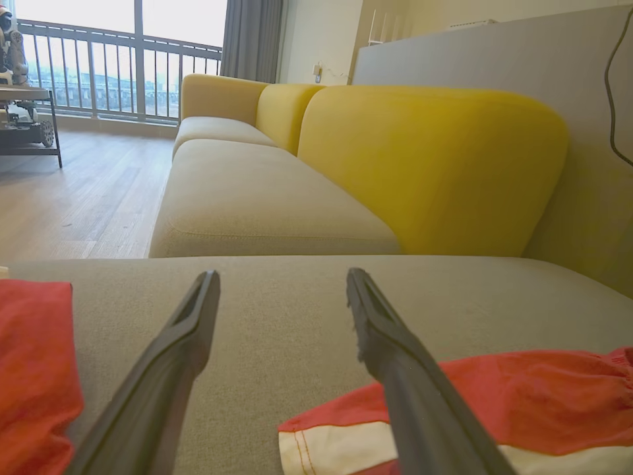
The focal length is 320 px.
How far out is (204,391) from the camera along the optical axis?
24.7 cm

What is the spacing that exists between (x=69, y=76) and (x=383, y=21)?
2700 mm

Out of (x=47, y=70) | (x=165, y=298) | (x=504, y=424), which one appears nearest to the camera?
(x=504, y=424)

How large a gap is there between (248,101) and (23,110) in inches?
60.39

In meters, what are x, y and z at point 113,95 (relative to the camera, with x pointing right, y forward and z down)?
(-1.875, 2.722, -1.317)

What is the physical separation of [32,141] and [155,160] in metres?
0.770

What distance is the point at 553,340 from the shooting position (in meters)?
0.401

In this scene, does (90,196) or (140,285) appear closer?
(140,285)

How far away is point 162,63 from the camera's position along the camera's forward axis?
2.767m

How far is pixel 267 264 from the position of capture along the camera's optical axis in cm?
44.9

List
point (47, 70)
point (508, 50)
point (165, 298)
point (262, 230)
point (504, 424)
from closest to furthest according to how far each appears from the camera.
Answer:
point (504, 424), point (165, 298), point (262, 230), point (508, 50), point (47, 70)

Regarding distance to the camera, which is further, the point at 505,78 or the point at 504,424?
the point at 505,78

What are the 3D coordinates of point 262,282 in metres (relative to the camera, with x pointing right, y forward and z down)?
(-0.069, 0.406, 0.056)

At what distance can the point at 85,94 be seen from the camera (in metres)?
2.640

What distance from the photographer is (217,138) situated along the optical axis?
1.521 metres

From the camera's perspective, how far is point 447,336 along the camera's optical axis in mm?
368

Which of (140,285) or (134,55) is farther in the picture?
(134,55)

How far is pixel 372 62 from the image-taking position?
1.535m

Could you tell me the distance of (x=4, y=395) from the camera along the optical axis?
0.169m

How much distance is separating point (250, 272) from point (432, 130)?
1.835 ft

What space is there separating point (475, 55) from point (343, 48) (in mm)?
943

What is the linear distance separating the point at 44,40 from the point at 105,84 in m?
0.569

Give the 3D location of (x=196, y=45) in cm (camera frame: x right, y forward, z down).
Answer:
(-110.4, 279.1, -177.5)
